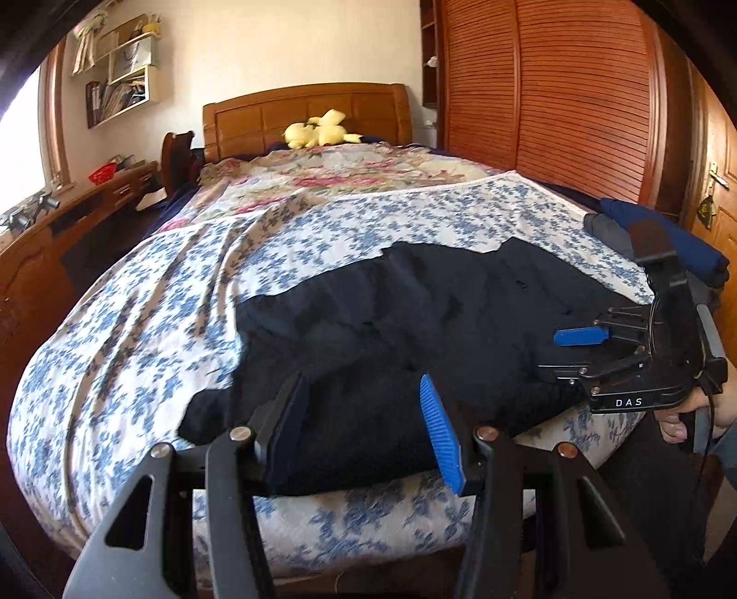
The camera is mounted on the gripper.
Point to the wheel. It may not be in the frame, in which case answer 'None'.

None

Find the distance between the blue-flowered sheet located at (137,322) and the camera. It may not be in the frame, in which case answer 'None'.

13.6 inches

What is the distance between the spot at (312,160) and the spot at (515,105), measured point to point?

43.5 inches

